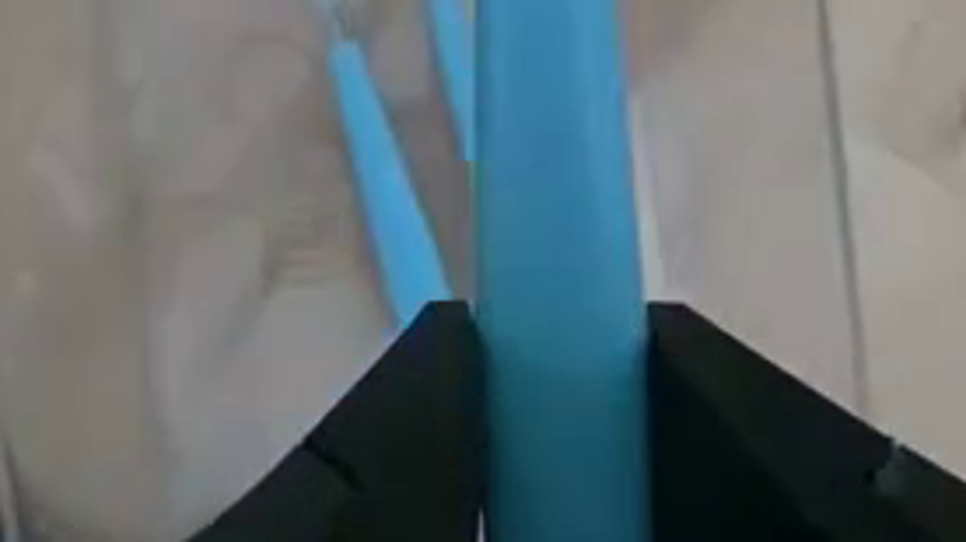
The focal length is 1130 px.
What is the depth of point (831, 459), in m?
0.072
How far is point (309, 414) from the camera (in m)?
0.298
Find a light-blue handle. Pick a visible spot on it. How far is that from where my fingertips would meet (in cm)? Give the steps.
Where the fingertips would meet: pixel (553, 348), depth ≈ 10.9 cm
Light-blue handle: pixel (558, 222), depth ≈ 9.5 cm
Forward = object depth − fingertip depth = 9.5 − 10.9 = -1.4 cm
Right of the fingertips ≈ -0.1 cm
Down from the fingertips ≈ -1.3 cm
Total distance = √(forward² + right² + down²) = √((-1.4)² + (-0.1)² + (-1.3)²) = 1.9 cm
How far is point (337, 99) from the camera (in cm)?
29.7
